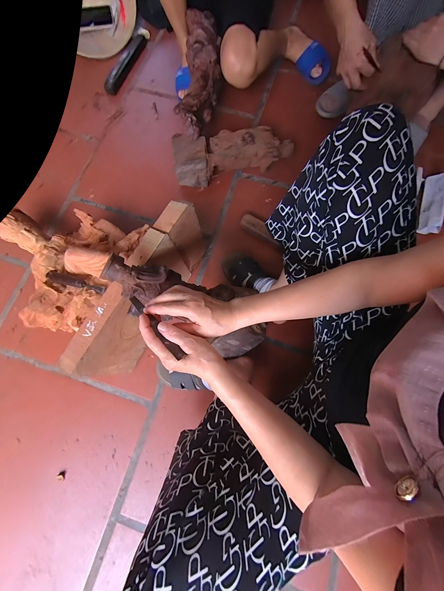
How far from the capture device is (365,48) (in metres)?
0.521

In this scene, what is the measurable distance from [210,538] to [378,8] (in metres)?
1.169

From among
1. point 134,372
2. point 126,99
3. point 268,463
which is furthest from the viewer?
point 126,99

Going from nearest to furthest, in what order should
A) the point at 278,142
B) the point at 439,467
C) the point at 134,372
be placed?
the point at 439,467 → the point at 134,372 → the point at 278,142

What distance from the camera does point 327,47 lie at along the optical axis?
0.810 metres

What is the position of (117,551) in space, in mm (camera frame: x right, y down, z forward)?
(-245, 604, 512)

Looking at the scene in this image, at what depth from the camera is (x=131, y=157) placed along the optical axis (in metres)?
0.744

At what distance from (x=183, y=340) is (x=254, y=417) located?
0.483 ft

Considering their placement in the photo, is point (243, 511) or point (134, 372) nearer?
point (243, 511)

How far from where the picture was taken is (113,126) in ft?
2.628

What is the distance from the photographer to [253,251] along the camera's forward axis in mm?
699

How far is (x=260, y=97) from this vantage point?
89.1 centimetres

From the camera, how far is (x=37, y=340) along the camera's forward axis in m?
0.636

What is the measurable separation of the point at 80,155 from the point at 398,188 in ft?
3.158

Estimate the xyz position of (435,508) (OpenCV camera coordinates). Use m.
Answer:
(0.131, 0.131, 0.133)

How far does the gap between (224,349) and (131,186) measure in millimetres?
635

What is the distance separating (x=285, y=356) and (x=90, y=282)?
53.5 cm

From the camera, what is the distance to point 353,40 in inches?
20.82

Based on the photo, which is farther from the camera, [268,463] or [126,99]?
[126,99]

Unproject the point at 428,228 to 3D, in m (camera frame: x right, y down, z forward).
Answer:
(0.642, -0.209, 0.676)

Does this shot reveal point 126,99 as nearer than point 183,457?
No

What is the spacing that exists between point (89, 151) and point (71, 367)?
2.612ft

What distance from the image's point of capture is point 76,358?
392 mm
